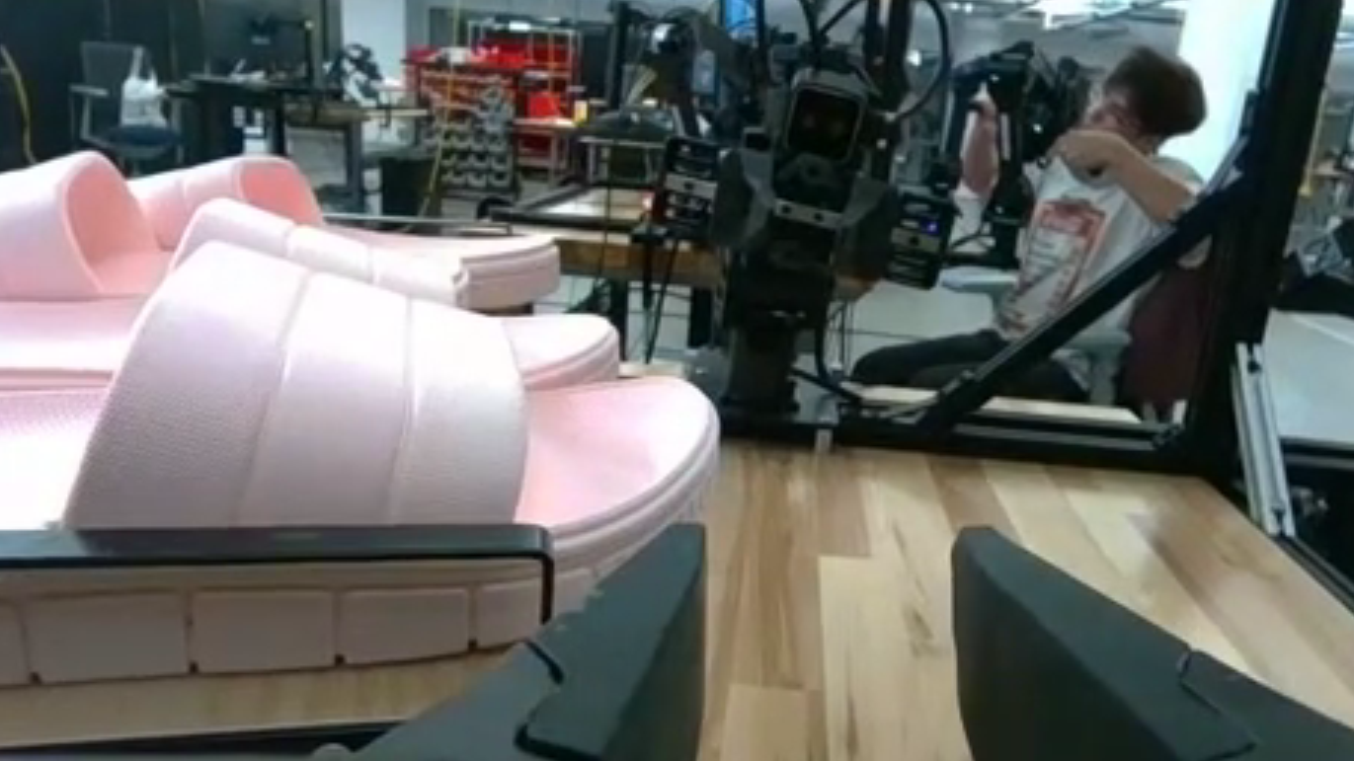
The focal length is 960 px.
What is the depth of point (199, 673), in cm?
16.9
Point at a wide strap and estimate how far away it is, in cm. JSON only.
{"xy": [318, 395], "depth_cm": 16.9}
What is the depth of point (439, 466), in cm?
17.2
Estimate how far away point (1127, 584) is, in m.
0.586
